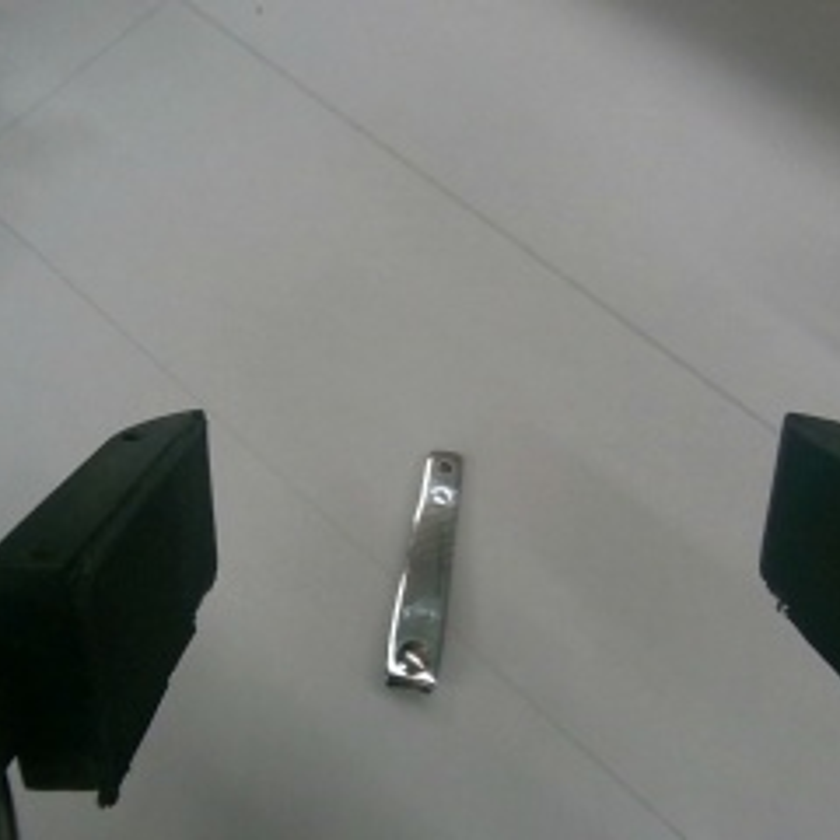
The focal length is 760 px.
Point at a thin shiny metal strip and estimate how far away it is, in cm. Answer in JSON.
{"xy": [418, 628], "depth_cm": 17.7}
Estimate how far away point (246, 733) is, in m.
0.177
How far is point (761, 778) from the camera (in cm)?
17.0
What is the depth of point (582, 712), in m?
0.176
